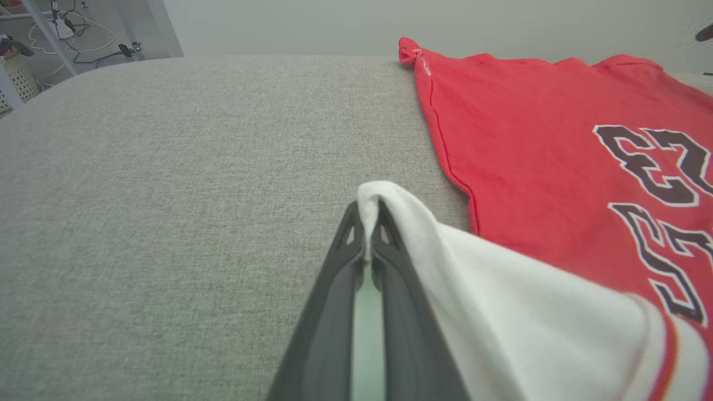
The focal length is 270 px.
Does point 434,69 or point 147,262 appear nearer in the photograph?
point 147,262

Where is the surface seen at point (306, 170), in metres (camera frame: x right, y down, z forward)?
(-0.030, -0.013, 0.168)

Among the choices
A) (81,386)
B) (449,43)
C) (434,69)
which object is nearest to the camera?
(81,386)

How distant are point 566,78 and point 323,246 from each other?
1.025 ft

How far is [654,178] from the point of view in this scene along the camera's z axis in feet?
0.57

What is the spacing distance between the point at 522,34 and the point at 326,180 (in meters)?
0.57

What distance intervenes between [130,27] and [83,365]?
1616 mm

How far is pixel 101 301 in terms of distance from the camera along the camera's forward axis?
0.375 feet

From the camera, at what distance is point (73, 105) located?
230 mm

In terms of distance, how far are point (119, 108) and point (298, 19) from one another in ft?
1.25

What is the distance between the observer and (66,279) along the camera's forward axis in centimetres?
12.0

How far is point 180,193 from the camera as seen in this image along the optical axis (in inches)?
6.06

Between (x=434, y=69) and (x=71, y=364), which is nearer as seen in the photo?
(x=71, y=364)

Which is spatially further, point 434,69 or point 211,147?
point 434,69

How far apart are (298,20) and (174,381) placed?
555mm

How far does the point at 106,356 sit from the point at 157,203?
0.251ft

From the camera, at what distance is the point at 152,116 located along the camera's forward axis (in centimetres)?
20.7

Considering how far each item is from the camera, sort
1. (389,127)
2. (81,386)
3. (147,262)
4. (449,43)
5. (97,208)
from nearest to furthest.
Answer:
(81,386), (147,262), (97,208), (389,127), (449,43)

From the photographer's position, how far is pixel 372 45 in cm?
52.7

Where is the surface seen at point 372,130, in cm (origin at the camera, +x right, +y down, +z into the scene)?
(1.2, -4.4, 19.7)

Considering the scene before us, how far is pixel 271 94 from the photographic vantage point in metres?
0.23

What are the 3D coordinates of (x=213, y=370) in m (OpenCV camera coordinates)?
(-0.054, 0.068, 0.101)

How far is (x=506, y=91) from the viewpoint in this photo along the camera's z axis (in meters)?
0.24
